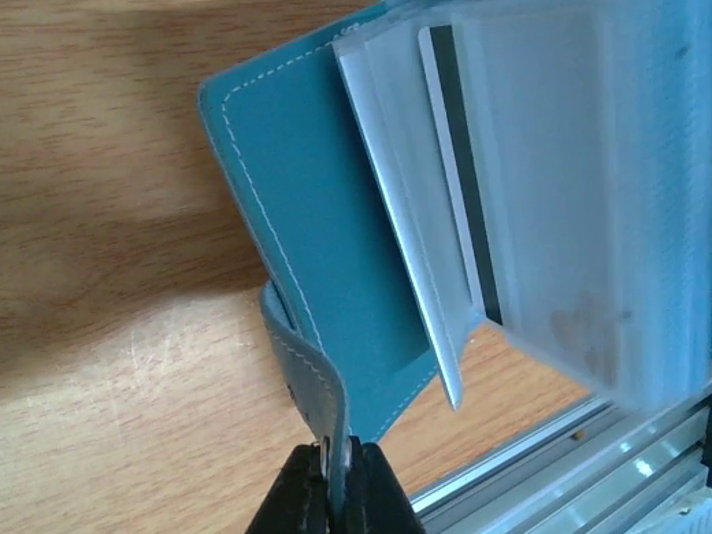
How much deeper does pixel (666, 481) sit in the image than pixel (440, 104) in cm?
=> 20.1 cm.
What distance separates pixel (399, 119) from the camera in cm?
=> 11.0 cm.
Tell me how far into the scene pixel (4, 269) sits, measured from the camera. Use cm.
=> 10.7 cm.
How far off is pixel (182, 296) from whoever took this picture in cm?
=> 13.0 cm.
